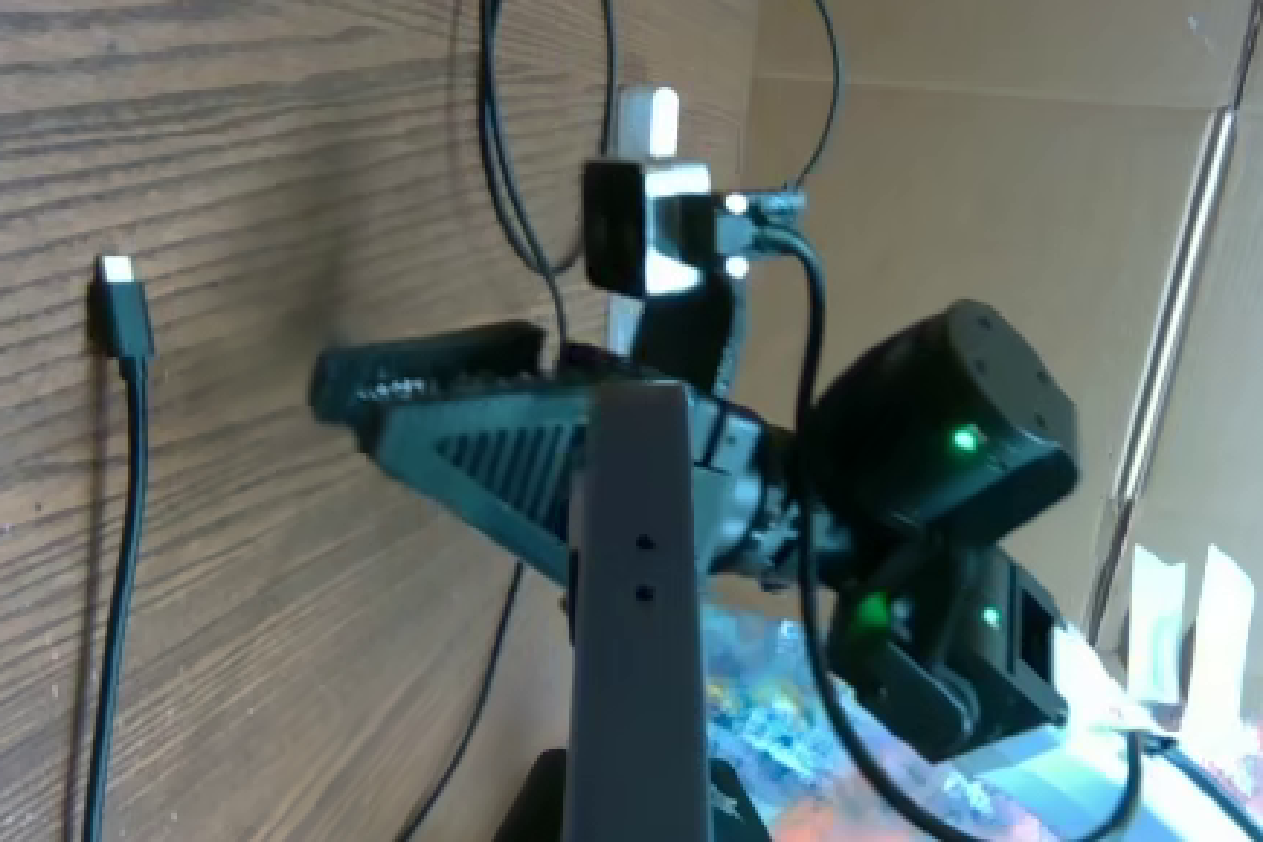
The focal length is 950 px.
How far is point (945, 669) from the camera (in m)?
0.332
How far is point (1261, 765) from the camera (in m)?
1.010
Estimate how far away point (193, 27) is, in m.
0.264
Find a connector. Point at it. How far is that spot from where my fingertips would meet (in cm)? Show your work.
Where the fingertips would meet: pixel (641, 800), depth: about 9.5 cm
Connector: pixel (120, 309), depth: about 24.8 cm
Forward = object depth - fingertip depth = 24.8 - 9.5 = 15.3 cm
Right of the fingertips: about -13.9 cm
Down from the fingertips: about -7.5 cm
Total distance = sqrt(forward^2 + right^2 + down^2) = sqrt(15.3^2 + (-13.9)^2 + (-7.5)^2) = 22.0 cm
